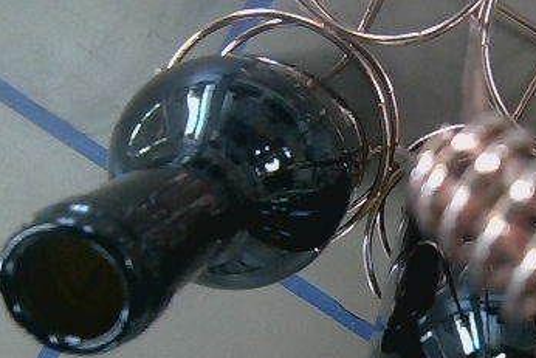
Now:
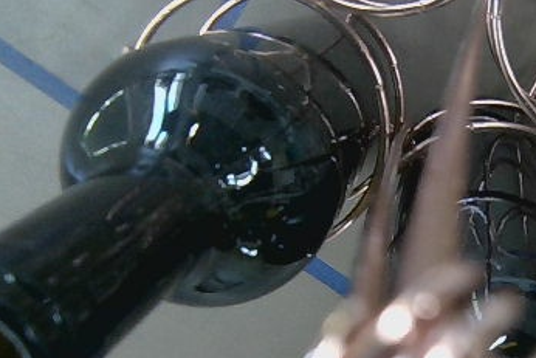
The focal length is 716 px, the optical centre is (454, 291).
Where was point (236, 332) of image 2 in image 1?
[236, 355]
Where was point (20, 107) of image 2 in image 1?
[33, 150]
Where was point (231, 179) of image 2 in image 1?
moved
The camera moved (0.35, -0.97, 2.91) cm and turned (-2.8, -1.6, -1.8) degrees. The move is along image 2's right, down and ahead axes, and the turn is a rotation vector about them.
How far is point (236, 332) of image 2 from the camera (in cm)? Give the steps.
Match in image 1: (236, 355)
Lens distortion: small
With the camera's turn undone = (236, 355) rotated by (2.8, 1.6, 1.8) degrees = (257, 313)
Shift in x = 257 − 236 = 21 px
Pixels from centre = 257 − 454 = -197 px
Depth = (focal length × move right − pixels from centre × move ahead) ÷ shift = (716 × 0.35 − (-197) × 2.91) ÷ 21 = (250.6 − (-573.27)) ÷ 21 = 823.87 ÷ 21 = 39.2 cm
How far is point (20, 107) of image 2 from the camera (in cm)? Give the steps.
Match in image 1: (33, 150)
Lens distortion: small
With the camera's turn undone = (33, 150) rotated by (2.8, 1.6, 1.8) degrees = (60, 103)
Shift in x = 60 − 20 = 40 px
Pixels from centre = 60 − 454 = -394 px
Depth = (focal length × move right − pixels from centre × move ahead) ÷ shift = (716 × 0.35 − (-394) × 2.91) ÷ 40 = (250.6 − (-1146.54)) ÷ 40 = 1397.14 ÷ 40 = 34.9 cm
